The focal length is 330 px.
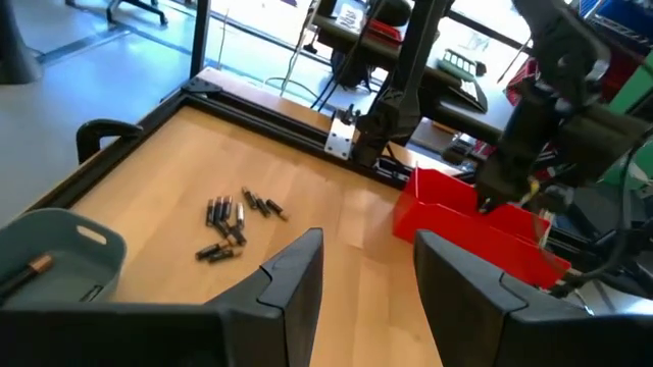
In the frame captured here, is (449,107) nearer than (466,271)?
No

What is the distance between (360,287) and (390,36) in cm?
69.5

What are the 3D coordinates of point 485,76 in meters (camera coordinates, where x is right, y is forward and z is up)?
(0.614, 1.295, 0.434)

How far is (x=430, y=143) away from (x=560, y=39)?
7.560ft

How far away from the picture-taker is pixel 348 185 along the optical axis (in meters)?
0.624

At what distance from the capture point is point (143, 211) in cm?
42.9

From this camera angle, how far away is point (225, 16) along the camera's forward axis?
2871mm

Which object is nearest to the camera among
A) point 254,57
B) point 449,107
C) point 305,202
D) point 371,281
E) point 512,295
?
point 512,295

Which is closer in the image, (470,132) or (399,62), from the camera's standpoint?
(399,62)

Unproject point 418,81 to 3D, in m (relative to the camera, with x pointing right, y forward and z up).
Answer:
(0.155, 0.572, 0.184)

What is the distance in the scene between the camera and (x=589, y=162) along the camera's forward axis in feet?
1.233

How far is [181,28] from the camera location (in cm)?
274.2

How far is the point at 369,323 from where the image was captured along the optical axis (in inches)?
16.96

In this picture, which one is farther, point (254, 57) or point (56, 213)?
point (254, 57)

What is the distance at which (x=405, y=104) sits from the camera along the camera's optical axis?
57.4 cm

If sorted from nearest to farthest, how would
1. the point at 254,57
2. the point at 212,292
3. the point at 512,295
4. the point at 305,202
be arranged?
the point at 512,295 → the point at 212,292 → the point at 305,202 → the point at 254,57

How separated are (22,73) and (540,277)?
2.320 meters

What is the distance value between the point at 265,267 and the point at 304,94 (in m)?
2.625

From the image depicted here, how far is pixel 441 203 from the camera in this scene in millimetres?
603

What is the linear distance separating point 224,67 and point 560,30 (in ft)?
7.936

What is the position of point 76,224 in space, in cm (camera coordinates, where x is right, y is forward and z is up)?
(-25.9, 33.3, -3.9)

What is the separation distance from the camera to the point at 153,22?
2627 millimetres

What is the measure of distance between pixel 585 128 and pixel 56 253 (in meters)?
0.591
